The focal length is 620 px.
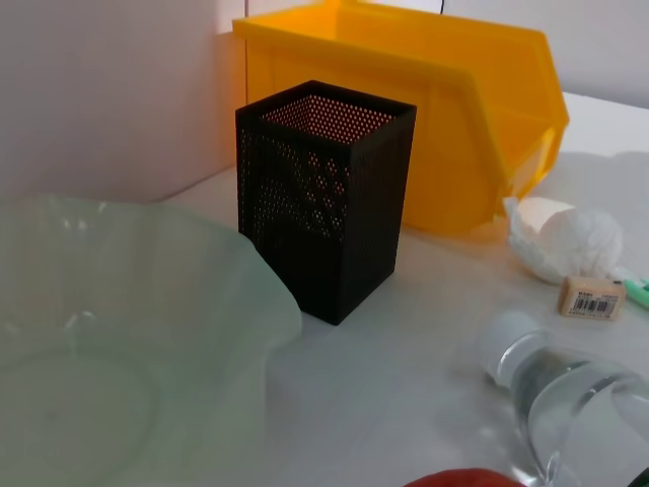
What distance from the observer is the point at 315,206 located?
0.317 metres

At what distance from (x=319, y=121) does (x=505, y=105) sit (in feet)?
0.624

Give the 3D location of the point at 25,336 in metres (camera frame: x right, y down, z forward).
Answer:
(-0.151, 0.046, 0.323)

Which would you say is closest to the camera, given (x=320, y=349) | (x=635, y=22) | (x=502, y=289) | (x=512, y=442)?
(x=512, y=442)

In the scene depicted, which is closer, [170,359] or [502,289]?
[170,359]

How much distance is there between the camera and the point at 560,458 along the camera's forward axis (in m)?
0.231

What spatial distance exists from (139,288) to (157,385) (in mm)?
60

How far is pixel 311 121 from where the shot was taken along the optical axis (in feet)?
1.252

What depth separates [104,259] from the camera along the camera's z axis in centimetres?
33.4

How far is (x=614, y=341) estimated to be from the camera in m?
0.351

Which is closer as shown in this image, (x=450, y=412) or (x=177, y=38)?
(x=450, y=412)

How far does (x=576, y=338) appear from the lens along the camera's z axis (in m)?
0.352

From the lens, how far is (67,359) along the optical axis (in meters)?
0.312

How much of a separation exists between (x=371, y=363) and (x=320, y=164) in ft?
0.351

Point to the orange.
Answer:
(466, 477)

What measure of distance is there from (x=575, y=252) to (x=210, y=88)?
0.285m

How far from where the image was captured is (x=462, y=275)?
401 mm

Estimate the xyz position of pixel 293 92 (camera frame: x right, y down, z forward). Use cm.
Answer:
(-1.4, -9.0, 36.1)
